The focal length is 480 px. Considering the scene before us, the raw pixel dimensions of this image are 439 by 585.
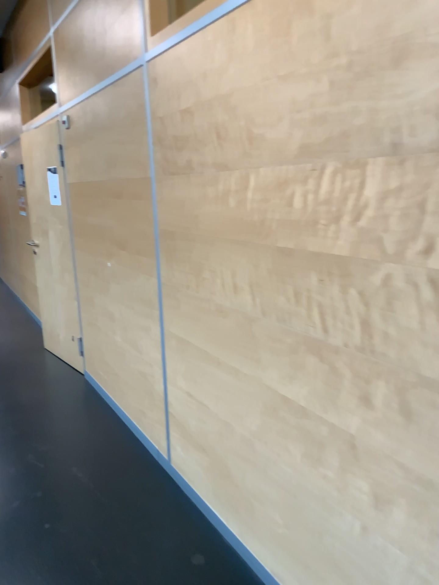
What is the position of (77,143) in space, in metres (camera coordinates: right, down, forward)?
(-0.96, -0.97, 3.30)

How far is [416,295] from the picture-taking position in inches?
43.0

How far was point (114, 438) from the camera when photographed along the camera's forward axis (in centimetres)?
296

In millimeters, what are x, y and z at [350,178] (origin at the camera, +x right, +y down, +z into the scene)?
(332, -273, 1222)

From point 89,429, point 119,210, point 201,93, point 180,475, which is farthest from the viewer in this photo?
point 89,429

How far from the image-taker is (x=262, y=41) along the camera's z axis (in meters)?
1.42

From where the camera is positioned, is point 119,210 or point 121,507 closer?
point 121,507

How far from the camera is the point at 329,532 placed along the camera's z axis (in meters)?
1.48

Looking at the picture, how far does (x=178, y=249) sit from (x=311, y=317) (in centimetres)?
90

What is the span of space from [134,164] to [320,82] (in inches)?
55.4

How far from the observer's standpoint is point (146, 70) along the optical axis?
217 centimetres

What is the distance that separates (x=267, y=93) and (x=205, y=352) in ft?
3.50

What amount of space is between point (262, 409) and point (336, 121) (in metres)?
1.00

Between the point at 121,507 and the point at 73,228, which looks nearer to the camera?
the point at 121,507

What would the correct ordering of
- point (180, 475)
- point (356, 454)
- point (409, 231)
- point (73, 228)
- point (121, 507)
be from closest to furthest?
1. point (409, 231)
2. point (356, 454)
3. point (121, 507)
4. point (180, 475)
5. point (73, 228)

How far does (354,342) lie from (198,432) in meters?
1.17

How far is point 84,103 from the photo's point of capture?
3.04 meters

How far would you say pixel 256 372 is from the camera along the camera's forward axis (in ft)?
5.68

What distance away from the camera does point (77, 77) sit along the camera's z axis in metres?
3.13

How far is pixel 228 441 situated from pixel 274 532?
38cm

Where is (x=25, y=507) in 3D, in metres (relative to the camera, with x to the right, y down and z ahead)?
(-0.93, 1.07, 2.33)

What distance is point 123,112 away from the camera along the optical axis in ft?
8.34

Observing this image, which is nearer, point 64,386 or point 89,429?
point 89,429
